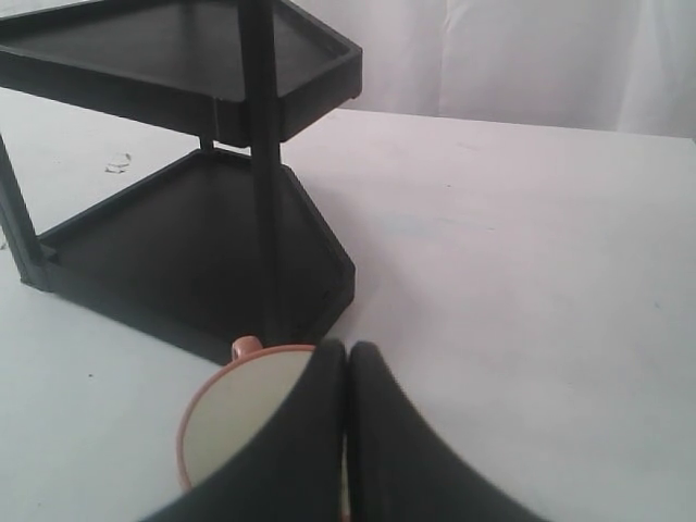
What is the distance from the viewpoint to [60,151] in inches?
23.37

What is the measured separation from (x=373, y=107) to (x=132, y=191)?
0.42 meters

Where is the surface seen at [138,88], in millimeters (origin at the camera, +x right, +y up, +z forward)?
(-97, 70, 252)

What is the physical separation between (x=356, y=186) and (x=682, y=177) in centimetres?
33.0

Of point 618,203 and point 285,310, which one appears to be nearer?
point 285,310

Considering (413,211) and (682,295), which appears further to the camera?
(413,211)

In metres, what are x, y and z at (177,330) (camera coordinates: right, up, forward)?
(-0.108, -0.059, 0.344)

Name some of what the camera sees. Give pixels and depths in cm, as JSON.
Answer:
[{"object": "pink mug", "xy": [233, 424], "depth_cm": 21.8}]

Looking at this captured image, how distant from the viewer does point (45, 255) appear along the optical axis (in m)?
0.39

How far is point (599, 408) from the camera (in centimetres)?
31.1

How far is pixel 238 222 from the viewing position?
0.45m

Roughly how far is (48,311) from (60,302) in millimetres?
10

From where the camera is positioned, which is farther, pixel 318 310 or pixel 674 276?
pixel 674 276

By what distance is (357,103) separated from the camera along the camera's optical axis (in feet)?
2.62

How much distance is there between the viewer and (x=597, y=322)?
0.37m

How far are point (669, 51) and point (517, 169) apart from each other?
26.5cm

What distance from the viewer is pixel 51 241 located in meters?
0.41

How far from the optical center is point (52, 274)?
1.243 feet
